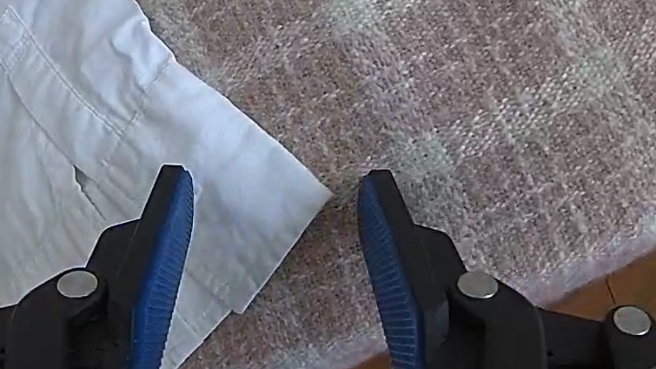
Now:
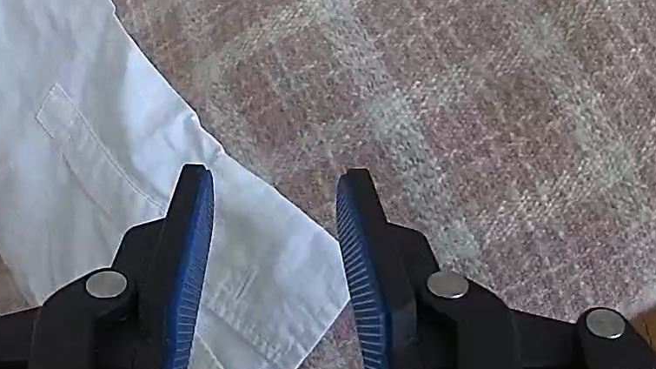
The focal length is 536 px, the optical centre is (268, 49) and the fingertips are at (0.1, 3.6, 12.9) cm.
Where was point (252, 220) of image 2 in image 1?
[200, 133]
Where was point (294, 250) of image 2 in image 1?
[245, 167]
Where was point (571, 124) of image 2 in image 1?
[553, 26]
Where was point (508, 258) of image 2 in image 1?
[486, 175]
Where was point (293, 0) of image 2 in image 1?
out of view
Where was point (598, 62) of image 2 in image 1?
out of view
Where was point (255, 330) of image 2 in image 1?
[200, 259]
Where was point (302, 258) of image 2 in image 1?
[255, 177]
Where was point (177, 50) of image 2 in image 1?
out of view
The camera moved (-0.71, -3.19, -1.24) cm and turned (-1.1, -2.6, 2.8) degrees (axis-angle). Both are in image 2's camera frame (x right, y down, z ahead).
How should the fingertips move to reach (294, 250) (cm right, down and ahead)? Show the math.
Same point in image 1: (245, 167)
Lens distortion: too large to triangulate
Depth ≈ 14.8 cm
Right of the camera ≈ 0.7 cm
Down from the camera ≈ 5.8 cm
From the fingertips = (right, down, depth) − fingertips = (0.7, 5.8, 14.8) − (0.1, 3.6, 12.9) = (0.6, 2.2, 1.9) cm
Between the fingers? no
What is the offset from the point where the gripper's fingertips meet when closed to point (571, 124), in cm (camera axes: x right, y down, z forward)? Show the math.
Same point in image 1: (553, 26)
Lens distortion: too large to triangulate
Depth ≈ 12.9 cm
Right of the camera ≈ 8.3 cm
Down from the camera ≈ 2.0 cm
From the fingertips = (right, down, depth) − fingertips = (8.3, 2.0, 12.9) − (0.1, 3.6, 12.9) = (8.2, -1.6, 0.0) cm
Between the fingers? no
